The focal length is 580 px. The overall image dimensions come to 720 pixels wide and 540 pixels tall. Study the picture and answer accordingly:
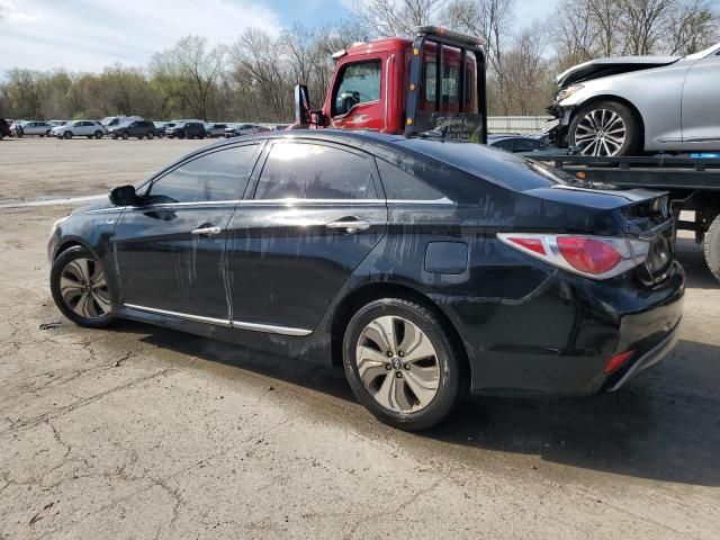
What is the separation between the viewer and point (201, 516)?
2531 millimetres

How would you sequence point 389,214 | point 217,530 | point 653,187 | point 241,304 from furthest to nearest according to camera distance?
point 653,187, point 241,304, point 389,214, point 217,530

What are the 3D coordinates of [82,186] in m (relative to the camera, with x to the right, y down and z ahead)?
(-7.73, -2.34, 16.12)

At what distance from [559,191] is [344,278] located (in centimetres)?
125

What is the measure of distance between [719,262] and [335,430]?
14.7 feet

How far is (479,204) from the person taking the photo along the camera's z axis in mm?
2941

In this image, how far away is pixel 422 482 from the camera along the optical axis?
2.76 m

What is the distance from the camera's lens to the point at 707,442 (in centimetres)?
303

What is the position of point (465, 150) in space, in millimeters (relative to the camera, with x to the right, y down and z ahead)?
(642, -731, 3529)

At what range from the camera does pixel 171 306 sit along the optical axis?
4184 millimetres

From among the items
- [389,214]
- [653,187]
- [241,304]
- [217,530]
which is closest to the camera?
[217,530]

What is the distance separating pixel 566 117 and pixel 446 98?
62.3 inches

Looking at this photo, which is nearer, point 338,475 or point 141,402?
point 338,475

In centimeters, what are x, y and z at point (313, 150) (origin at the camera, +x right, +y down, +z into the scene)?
(-29, -75, 360)

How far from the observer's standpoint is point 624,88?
650 cm

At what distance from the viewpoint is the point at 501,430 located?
322cm

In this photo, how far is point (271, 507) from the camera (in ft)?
8.48

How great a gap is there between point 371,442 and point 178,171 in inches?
97.2

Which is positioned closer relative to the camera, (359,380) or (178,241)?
(359,380)

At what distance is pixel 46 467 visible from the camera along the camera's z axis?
2.91m

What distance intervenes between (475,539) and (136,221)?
3.28 meters

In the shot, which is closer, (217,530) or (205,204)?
(217,530)

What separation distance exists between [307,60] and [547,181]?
74.4 m
